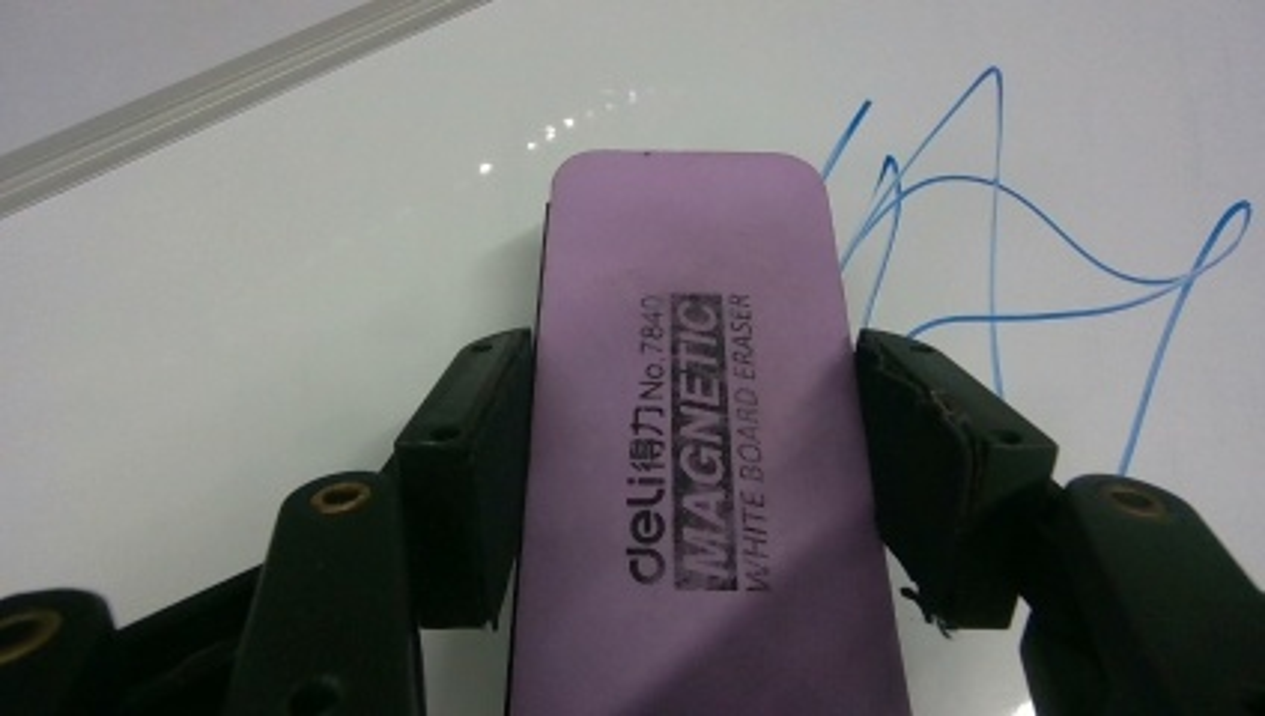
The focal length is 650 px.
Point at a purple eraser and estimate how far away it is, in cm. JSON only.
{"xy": [705, 607], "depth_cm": 7.7}
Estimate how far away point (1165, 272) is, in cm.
14.5
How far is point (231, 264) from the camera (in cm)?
14.4
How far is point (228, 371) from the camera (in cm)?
13.2
